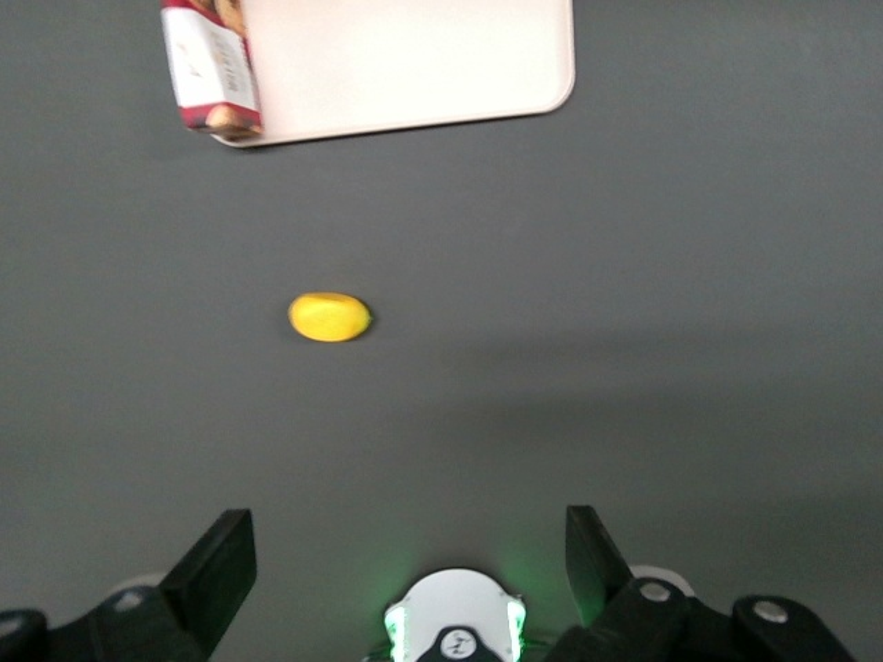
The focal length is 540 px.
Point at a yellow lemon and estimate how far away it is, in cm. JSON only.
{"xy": [320, 316], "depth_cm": 57.8}
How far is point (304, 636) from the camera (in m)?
0.736
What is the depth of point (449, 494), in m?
0.675
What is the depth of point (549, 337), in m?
0.617
